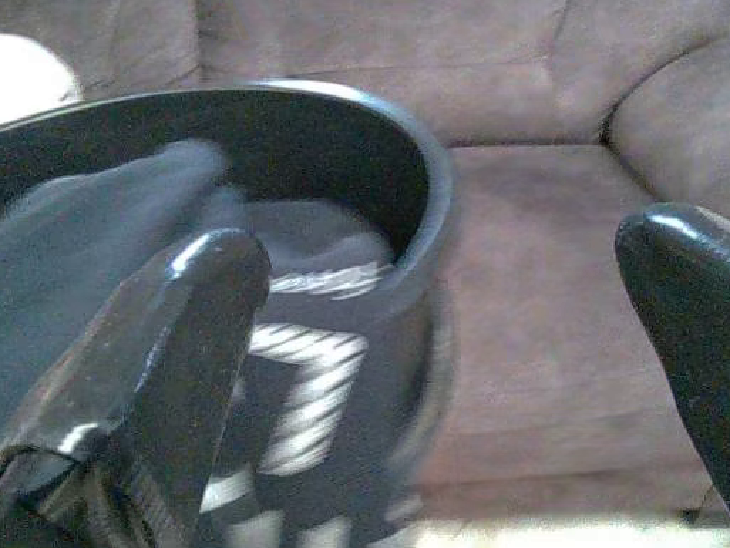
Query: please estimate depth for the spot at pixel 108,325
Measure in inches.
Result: 2.6
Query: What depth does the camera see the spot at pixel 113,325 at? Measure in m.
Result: 0.066
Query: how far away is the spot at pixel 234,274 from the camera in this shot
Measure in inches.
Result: 3.4
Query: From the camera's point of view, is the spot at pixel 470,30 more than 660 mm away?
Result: Yes
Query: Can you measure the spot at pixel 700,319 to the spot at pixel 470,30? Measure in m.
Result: 0.901
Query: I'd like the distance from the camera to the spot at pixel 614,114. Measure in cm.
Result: 92.2
